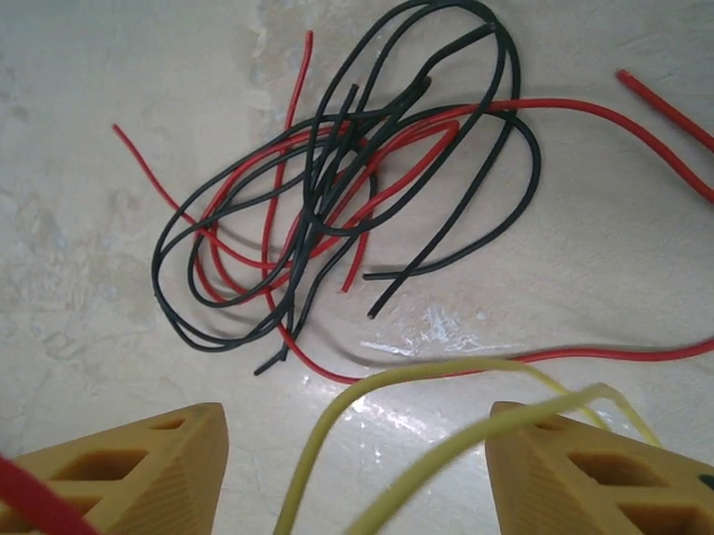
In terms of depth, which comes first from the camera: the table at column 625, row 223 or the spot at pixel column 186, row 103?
The table at column 625, row 223.

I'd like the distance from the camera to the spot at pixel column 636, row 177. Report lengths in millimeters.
Roughly 159mm.

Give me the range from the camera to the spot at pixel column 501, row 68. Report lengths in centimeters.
About 16.7cm from the camera.

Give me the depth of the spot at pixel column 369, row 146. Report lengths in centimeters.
Roughly 18.4cm from the viewpoint.

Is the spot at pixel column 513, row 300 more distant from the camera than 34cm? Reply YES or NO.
NO.

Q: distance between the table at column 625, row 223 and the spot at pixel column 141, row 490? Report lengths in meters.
That's roughly 0.171m.

